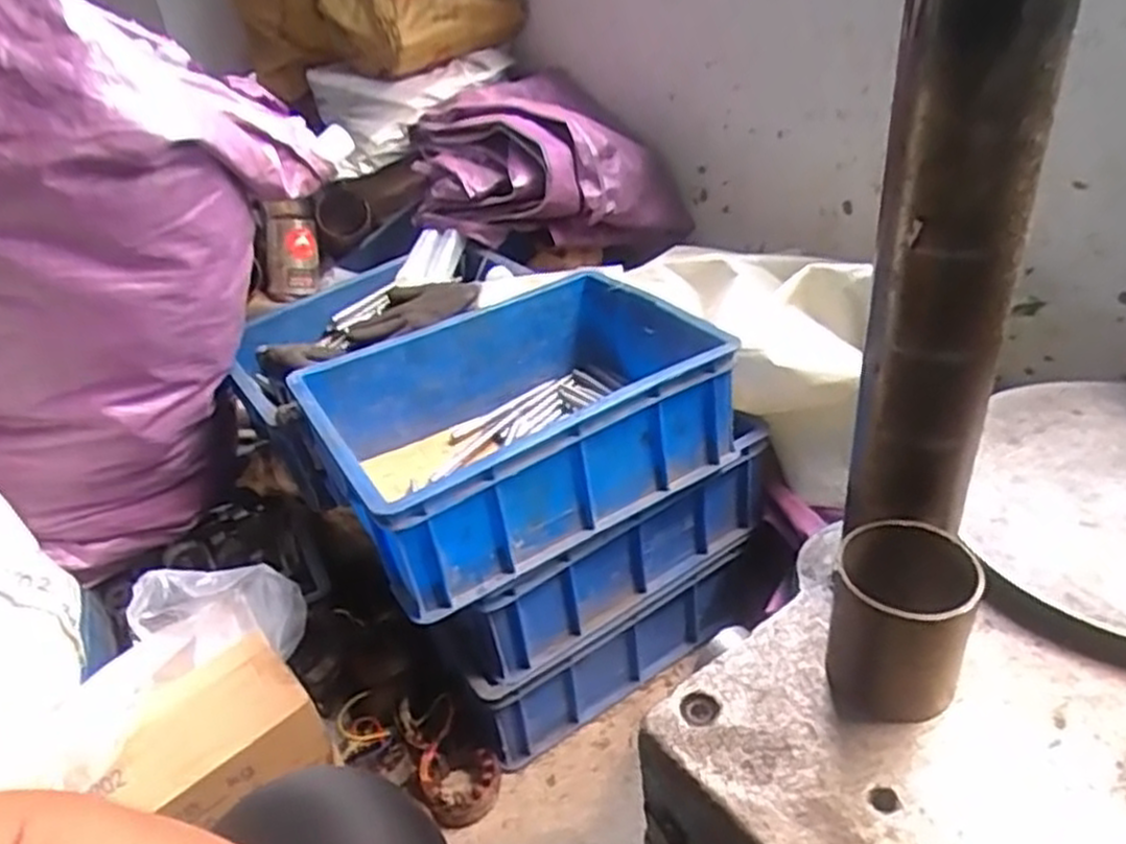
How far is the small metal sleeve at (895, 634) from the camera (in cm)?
44.1
